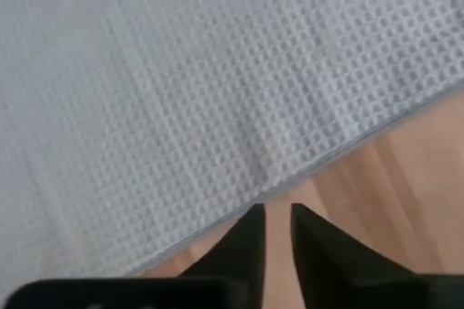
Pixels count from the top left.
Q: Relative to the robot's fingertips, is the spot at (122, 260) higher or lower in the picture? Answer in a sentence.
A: The spot at (122, 260) is lower in the picture.
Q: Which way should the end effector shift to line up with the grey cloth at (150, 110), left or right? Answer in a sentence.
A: It's left for the grey cloth.
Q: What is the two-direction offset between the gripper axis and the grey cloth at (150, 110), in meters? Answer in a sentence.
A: You'd move 0.079 meters left and 0.021 meters up.
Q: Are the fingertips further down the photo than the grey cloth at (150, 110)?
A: Yes.
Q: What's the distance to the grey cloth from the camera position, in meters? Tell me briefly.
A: 0.198 meters or so.
